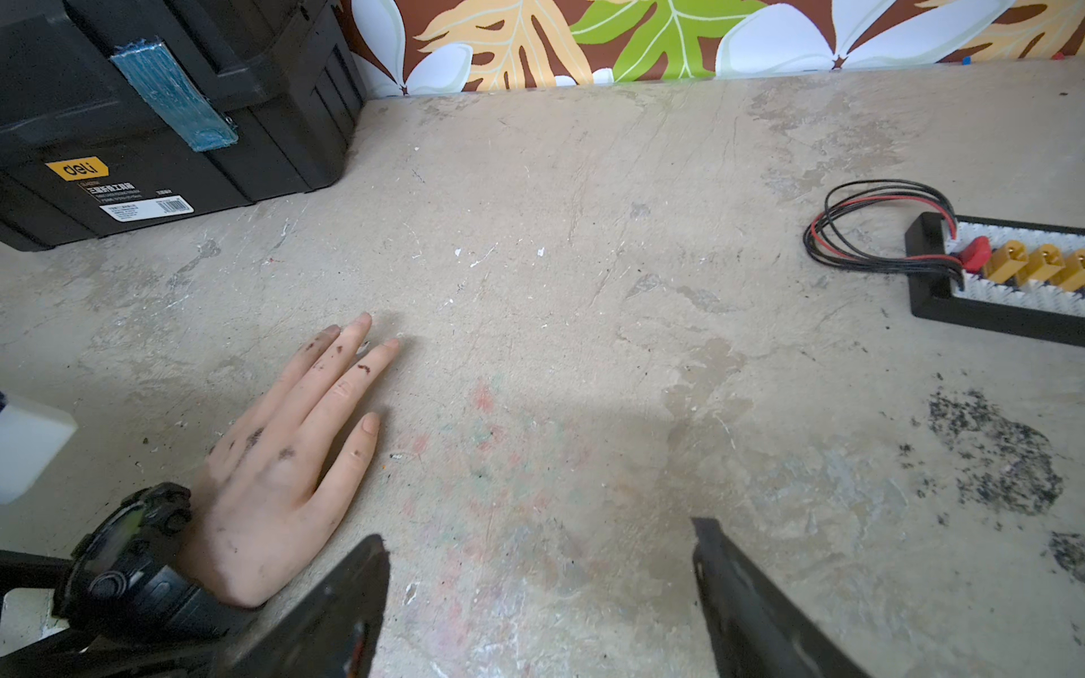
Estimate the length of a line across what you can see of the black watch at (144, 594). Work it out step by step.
Real span ≈ 5.9 cm
Opposite edges: (104, 521), (170, 640)
Span in the image = sqrt((170 - 104)^2 + (640 - 521)^2) = 136 px
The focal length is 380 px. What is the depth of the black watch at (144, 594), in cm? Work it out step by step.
Depth = focal length * real span / span in the image = 380 * 5.9 / 136 = 16.5 cm
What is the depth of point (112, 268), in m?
0.40
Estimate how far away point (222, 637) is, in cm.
18.5
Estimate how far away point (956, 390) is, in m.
0.20
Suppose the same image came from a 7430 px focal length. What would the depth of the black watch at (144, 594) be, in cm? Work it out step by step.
Depth = focal length * real span / span in the image = 7430 * 5.9 / 136 = 322.3 cm
